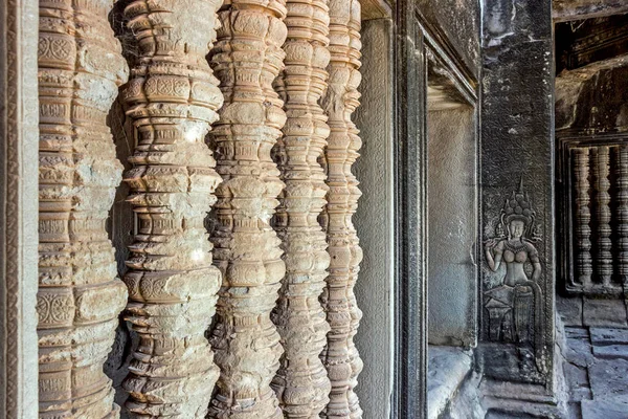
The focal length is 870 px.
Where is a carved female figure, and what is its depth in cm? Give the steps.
Location: (516, 280)
Edges: (520, 185), (524, 359)
Size in pixels = sqrt((524 - 520)^2 + (359 - 185)^2) = 174 px
Physical size: about 93.0 cm
Depth = focal length * physical size / size in pixels = 870 * 93.0 / 174 = 465.0 cm
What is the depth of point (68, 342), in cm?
224.0
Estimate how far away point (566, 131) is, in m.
6.56
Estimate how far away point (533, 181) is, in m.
4.64
